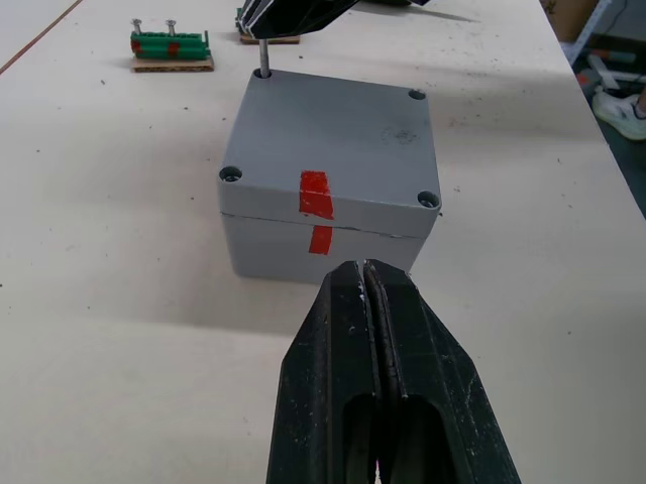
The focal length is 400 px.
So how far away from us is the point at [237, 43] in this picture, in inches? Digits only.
11.0

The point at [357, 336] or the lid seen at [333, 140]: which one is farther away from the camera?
lid seen at [333, 140]

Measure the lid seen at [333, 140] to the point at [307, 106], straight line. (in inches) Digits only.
0.9

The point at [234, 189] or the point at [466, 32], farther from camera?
point at [466, 32]

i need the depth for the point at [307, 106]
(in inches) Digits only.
6.3

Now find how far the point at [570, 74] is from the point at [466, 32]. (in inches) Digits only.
3.5

